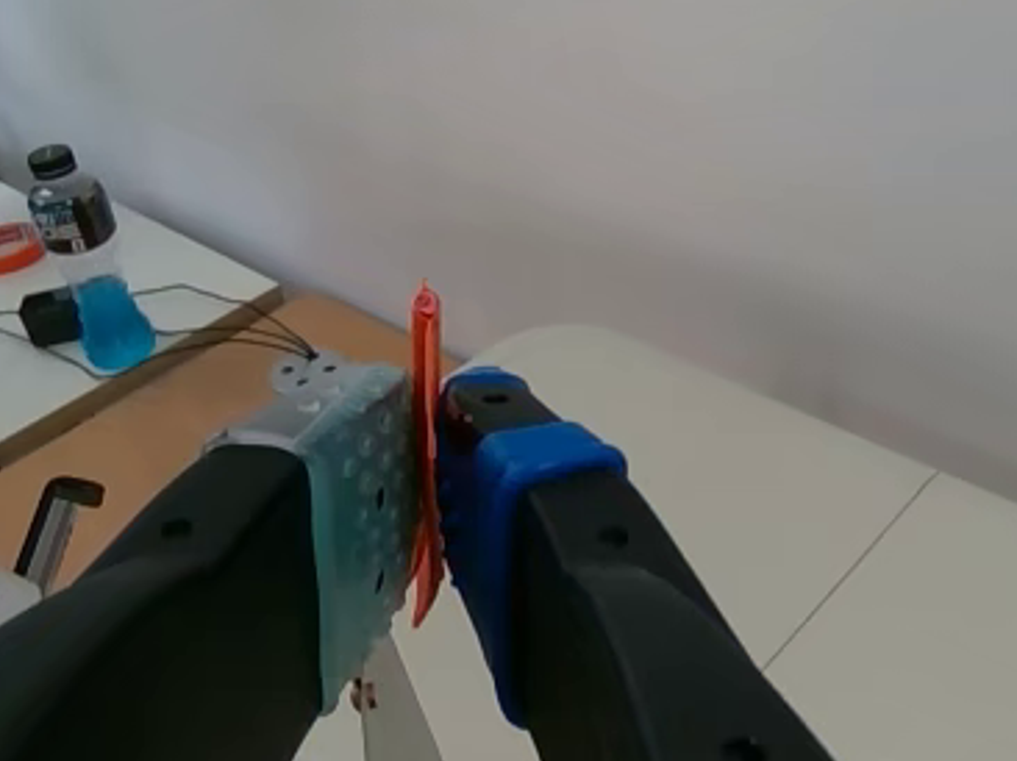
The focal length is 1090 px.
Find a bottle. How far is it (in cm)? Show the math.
Location: (68, 206)
Endpoints: (46, 149), (131, 366)
Apparent size = sqrt((131 - 46)^2 + (366 - 149)^2) = 233 px
Real size ≈ 22.6 cm
Depth = focal length * real size / apparent size = 1090 * 22.6 / 233 = 105.7 cm
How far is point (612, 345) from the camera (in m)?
0.686
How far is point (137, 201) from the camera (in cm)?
136.2
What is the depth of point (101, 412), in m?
1.043
